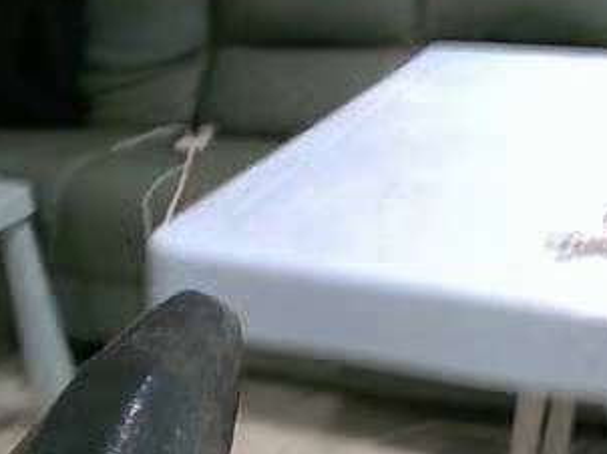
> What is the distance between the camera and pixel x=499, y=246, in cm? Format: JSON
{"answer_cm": 41.7}
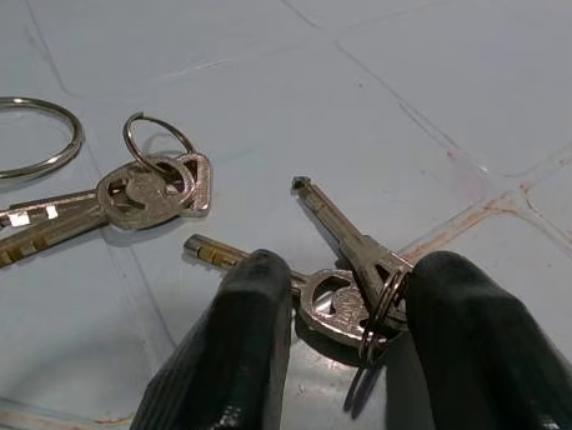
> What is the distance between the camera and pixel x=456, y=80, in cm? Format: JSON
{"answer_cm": 20.1}
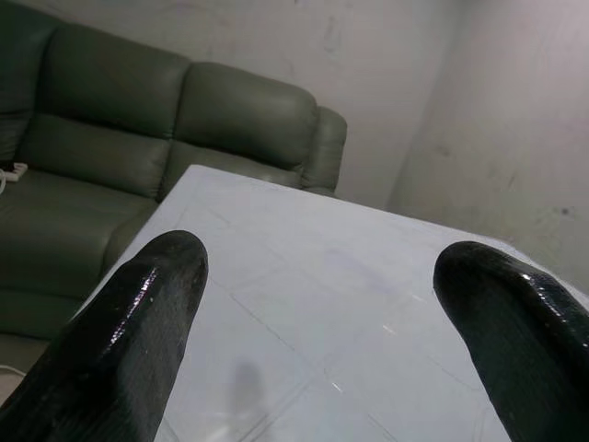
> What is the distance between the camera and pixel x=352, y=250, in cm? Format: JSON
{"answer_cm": 54.6}
